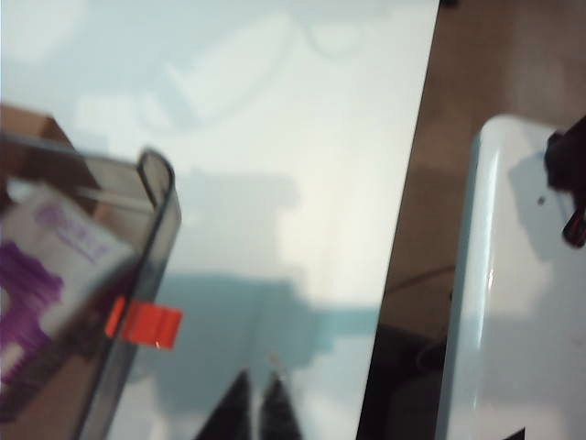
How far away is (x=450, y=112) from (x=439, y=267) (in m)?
0.511

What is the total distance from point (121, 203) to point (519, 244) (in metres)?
0.288

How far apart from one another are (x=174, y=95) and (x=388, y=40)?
204 mm

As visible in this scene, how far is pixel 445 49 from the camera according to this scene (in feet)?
4.604

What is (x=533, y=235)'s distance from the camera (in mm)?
331

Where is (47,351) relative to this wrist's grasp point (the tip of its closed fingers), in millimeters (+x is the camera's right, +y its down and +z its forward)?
(-81, 8, 53)

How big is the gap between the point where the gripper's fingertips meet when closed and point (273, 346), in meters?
0.185

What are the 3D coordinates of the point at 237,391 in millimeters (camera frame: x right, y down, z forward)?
(-13, 36, 87)

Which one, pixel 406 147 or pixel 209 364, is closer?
pixel 209 364

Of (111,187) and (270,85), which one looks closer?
(111,187)

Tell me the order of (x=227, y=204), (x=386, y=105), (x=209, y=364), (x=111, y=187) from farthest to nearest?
(x=386, y=105)
(x=227, y=204)
(x=209, y=364)
(x=111, y=187)

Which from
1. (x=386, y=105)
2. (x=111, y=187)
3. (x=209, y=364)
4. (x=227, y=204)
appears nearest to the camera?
(x=111, y=187)

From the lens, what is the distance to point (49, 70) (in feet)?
1.096

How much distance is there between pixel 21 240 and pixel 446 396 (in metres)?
0.266

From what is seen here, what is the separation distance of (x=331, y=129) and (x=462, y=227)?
5.30 inches

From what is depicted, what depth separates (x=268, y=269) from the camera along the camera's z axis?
0.963 ft

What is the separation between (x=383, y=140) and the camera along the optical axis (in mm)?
348

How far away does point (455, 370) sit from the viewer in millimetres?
287

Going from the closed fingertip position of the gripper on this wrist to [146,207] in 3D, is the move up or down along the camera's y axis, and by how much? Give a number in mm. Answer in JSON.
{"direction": "up", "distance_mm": 44}

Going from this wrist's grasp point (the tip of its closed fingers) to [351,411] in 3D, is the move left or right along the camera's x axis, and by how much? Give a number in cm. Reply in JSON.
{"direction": "right", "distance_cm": 4.1}

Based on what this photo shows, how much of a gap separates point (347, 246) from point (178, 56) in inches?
8.52

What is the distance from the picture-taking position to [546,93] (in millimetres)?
1384

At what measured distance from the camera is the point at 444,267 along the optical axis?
3.669 feet

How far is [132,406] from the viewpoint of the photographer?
9.87 inches

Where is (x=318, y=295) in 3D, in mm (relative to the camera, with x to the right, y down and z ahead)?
(12, 52, 291)

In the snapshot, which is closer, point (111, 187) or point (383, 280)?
point (111, 187)

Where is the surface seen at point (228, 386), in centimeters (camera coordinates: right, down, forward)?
(-4.5, 10.4, 26.2)
